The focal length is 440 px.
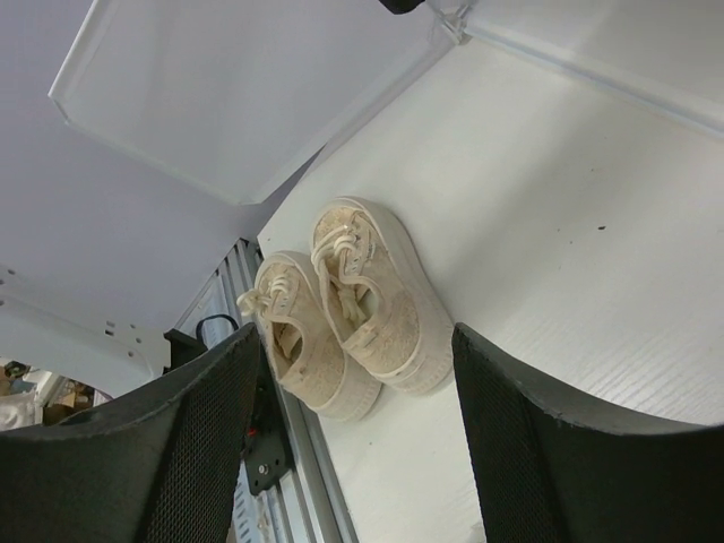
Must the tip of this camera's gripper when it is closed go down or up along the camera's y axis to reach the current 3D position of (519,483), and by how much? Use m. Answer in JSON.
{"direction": "down", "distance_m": 0.021}

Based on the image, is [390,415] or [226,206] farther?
[226,206]

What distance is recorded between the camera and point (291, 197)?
68.2 cm

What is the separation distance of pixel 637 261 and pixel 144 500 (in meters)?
0.32

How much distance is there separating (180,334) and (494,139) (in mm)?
380

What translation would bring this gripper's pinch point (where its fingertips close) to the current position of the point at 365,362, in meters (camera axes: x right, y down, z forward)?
(0.006, 0.051, 0.206)

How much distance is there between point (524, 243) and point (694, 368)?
147 mm

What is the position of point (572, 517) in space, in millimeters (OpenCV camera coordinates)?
(32, 37, 66)

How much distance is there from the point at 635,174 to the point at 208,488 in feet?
1.12

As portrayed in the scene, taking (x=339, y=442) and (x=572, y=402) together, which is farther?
(x=339, y=442)

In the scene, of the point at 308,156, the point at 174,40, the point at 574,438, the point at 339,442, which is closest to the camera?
the point at 574,438

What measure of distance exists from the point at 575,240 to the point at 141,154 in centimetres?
55.5

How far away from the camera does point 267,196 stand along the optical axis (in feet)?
2.27

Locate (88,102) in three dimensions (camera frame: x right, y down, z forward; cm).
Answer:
(-33.1, -20.8, 53.3)

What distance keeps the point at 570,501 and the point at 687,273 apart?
0.27 meters

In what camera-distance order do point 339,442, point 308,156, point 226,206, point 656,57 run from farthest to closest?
point 226,206
point 308,156
point 339,442
point 656,57

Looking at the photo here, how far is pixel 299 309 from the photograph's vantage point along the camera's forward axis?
437 millimetres

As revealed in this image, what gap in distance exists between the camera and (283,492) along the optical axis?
461 millimetres

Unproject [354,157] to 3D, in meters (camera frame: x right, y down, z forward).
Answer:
(-0.008, -0.154, 0.593)

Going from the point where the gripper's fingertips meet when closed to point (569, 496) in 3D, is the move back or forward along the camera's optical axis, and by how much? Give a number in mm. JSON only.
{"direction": "back", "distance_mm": 84}

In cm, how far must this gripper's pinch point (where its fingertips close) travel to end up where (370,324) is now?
19.2

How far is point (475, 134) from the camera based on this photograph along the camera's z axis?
1.465 feet

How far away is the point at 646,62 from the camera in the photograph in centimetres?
33.1

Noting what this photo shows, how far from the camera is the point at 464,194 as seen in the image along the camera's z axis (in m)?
0.43

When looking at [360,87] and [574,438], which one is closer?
[574,438]

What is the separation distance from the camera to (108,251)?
2.250 ft

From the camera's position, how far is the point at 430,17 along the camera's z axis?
495 mm
